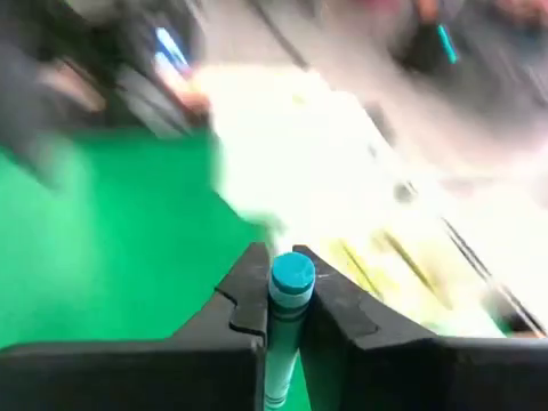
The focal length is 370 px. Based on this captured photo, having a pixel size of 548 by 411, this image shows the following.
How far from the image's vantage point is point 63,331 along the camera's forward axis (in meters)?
0.278

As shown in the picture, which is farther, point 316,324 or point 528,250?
point 528,250

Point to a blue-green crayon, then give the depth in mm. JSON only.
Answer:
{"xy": [290, 277], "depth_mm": 78}

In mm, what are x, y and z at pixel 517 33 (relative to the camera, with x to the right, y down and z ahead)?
(1829, -1291, 2842)

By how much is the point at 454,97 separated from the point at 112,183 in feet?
10.824

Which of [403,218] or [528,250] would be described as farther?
[528,250]

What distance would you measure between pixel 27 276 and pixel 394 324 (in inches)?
13.16

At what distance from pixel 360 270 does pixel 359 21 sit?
14.493 ft

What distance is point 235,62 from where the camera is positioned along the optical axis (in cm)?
274.3

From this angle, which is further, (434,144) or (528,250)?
(434,144)

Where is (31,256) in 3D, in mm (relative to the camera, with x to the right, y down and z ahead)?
(-217, 46, 317)

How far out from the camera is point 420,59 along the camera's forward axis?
125.43 inches

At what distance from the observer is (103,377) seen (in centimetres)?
3.5

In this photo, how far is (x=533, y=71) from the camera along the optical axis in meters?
2.844

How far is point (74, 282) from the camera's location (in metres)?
0.310

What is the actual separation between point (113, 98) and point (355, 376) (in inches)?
18.15

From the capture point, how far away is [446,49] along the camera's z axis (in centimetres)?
304.0

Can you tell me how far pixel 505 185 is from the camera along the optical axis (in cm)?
241.2
